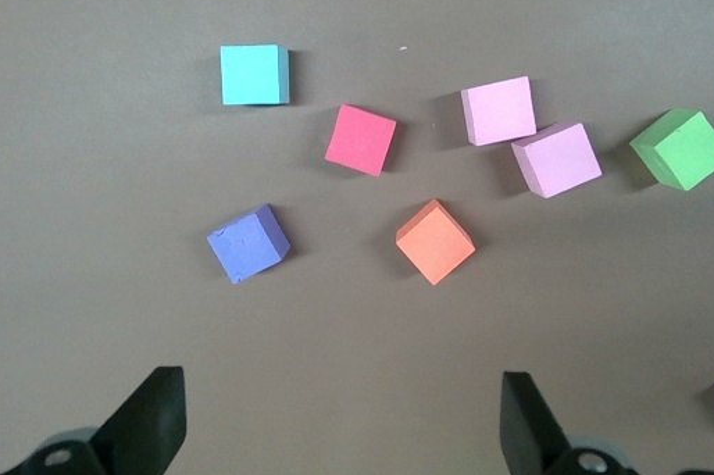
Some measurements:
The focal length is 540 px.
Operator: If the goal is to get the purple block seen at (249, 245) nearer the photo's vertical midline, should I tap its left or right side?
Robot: left
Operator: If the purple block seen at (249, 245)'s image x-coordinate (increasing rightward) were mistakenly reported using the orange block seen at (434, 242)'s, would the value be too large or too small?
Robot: too large
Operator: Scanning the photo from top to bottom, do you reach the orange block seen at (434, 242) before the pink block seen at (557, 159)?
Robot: no
